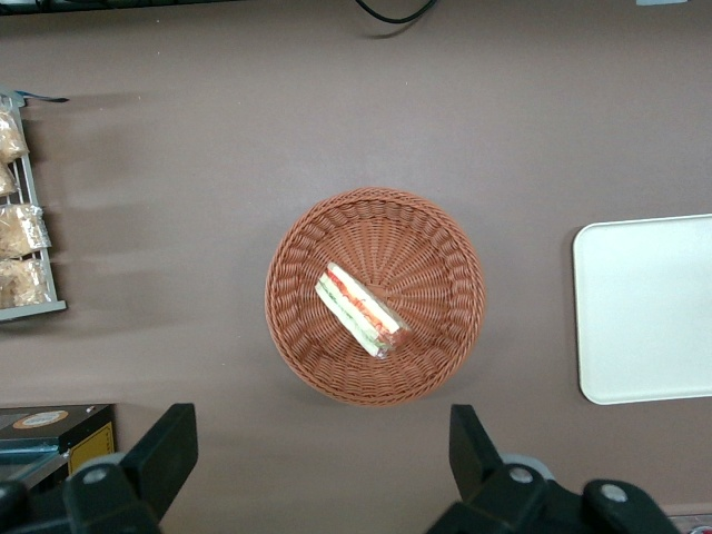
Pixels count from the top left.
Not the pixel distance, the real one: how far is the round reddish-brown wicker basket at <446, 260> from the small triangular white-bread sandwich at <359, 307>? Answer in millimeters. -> ~154 mm
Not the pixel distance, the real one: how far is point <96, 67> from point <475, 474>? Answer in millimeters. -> ~737 mm
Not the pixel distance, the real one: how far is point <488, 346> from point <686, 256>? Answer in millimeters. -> ~313 mm
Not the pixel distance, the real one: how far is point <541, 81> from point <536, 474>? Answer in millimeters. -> ~640 mm
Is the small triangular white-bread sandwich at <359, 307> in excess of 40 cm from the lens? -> Yes.
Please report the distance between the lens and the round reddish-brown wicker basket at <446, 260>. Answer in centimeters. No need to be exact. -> Around 61 cm.
